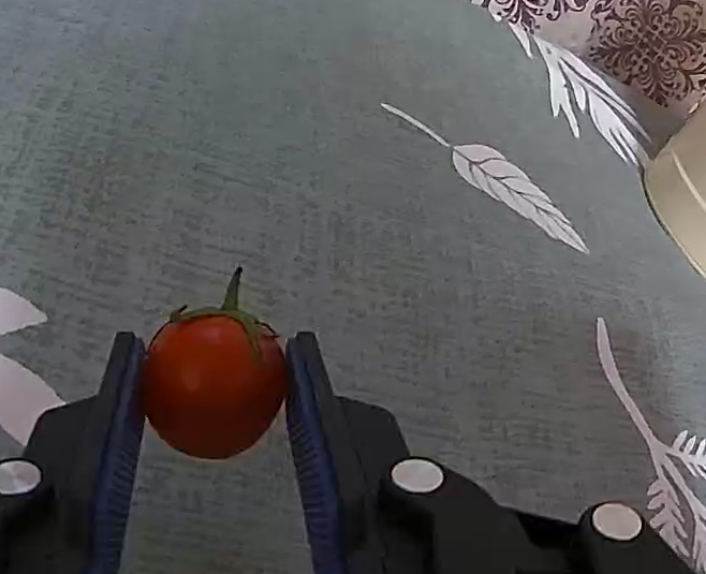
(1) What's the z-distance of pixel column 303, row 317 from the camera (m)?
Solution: 0.19 m.
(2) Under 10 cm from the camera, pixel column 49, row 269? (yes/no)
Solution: No.
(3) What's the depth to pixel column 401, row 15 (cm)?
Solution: 37 cm.
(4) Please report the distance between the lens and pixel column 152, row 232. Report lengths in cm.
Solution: 19 cm.
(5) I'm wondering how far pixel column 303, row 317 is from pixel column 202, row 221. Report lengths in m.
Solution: 0.04 m.
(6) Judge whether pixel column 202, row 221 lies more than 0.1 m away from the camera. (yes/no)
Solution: Yes.
